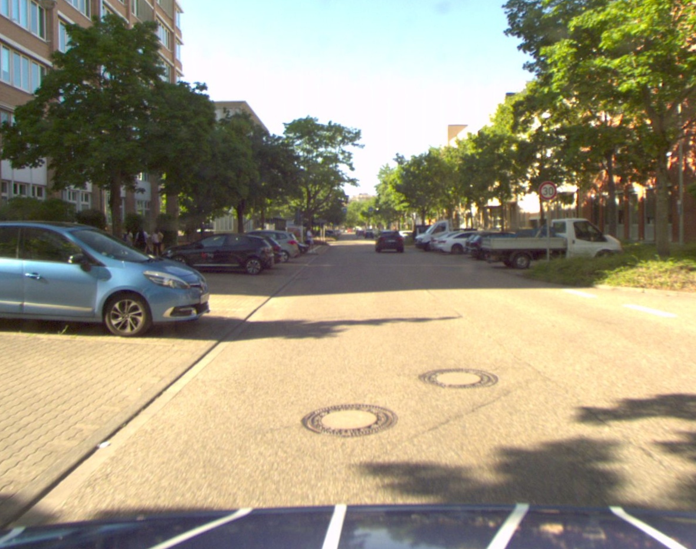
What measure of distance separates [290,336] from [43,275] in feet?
12.3

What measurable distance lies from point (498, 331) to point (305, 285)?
9053 mm

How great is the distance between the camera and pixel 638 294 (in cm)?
1311

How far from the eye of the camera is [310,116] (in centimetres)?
5474

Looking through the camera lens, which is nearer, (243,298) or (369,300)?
(369,300)

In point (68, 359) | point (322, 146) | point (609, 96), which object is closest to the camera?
point (68, 359)

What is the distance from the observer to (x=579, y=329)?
8414 mm

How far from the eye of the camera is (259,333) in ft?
30.3

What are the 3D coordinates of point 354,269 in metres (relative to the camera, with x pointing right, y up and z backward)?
(0.24, 0.26, -23.19)

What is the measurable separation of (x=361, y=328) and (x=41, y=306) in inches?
193

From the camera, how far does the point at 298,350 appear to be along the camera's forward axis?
25.8ft

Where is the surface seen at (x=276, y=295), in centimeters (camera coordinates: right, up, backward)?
(-191, -53, -1435)

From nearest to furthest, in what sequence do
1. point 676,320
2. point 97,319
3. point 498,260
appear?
1. point 97,319
2. point 676,320
3. point 498,260

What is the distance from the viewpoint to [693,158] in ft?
92.0

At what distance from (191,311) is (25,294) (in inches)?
90.3

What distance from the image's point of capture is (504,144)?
36144 mm

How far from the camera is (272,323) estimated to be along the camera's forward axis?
33.0 ft

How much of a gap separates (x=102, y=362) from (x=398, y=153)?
5255 cm

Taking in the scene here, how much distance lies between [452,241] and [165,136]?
2083 cm

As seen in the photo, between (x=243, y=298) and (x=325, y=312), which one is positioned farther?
(x=243, y=298)

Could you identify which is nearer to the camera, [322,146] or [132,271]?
[132,271]

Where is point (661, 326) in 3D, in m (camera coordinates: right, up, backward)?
(4.97, -0.81, -8.68)

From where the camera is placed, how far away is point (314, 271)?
73.2 feet
